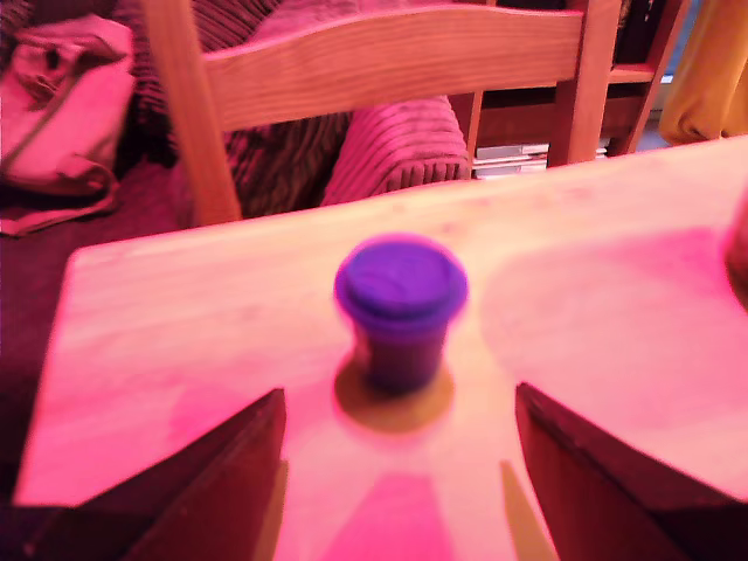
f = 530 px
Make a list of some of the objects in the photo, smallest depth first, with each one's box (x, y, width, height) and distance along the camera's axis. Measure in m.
- purple lidded cup: [334, 235, 134, 159]; 0.129 m
- wooden chair: [143, 0, 478, 224]; 0.362 m
- corduroy cushion: [323, 96, 147, 109]; 0.520 m
- corduroy cushion: [112, 0, 237, 217]; 0.583 m
- sofa: [0, 0, 470, 499]; 0.585 m
- pink bag: [0, 15, 134, 221]; 0.785 m
- wooden bookshelf: [450, 0, 241, 158]; 1.130 m
- yellow curtain: [660, 0, 88, 144]; 1.460 m

